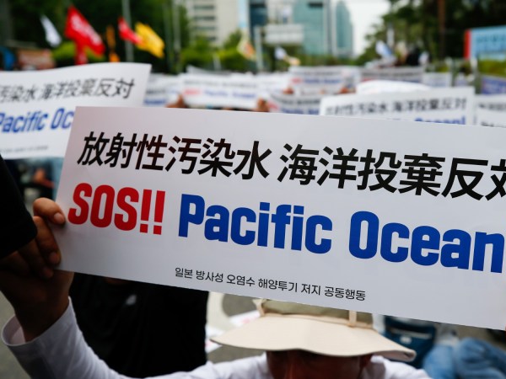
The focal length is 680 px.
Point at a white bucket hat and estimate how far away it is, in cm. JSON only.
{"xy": [313, 332], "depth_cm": 113.2}
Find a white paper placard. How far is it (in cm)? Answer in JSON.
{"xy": [313, 209], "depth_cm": 96.2}
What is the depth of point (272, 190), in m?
0.975
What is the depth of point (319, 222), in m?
0.958
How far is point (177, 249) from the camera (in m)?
0.991
